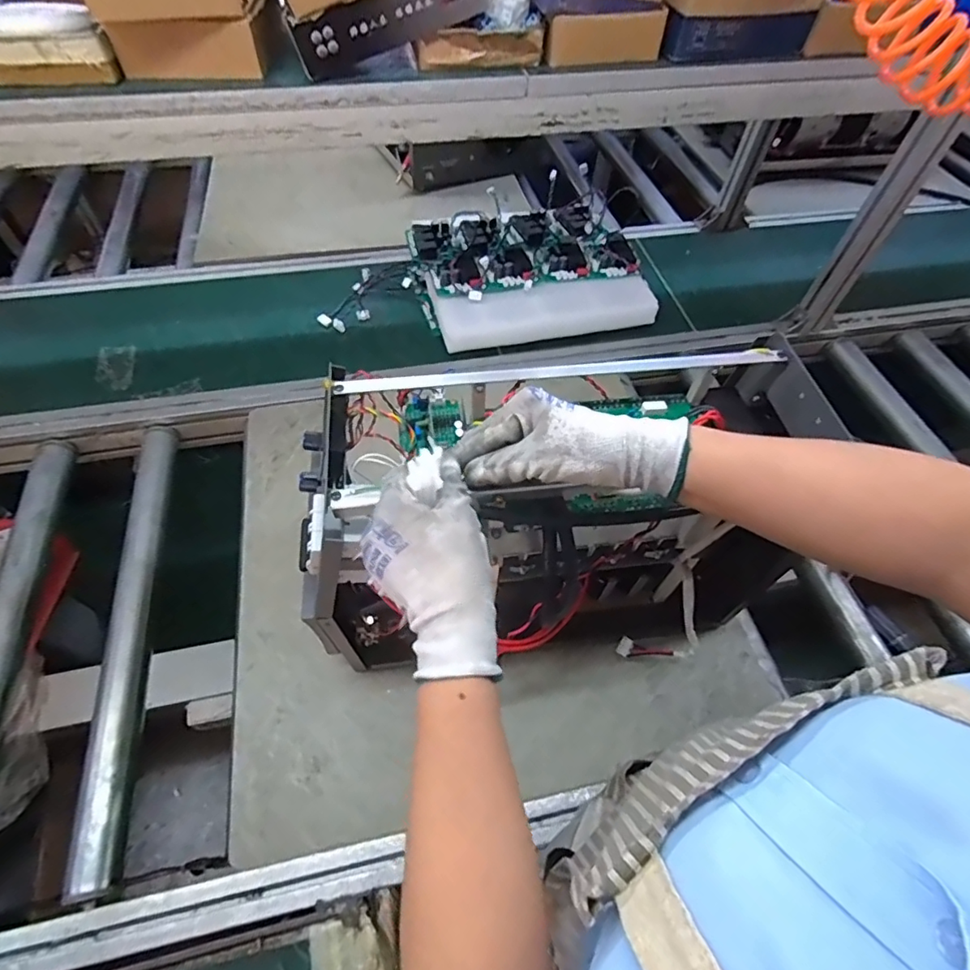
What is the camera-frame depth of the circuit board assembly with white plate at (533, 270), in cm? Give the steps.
Edges: (418, 293), (638, 261)
True size across the view ~ 39.4 cm
Size in pixels = sqrt((638 - 418)**2 + (293 - 261)**2) = 222 px
Focal length ~ 530 px
Distance from the camera = focal length * true size / size in pixels = 530 * 39.4 / 222 = 94.1 cm
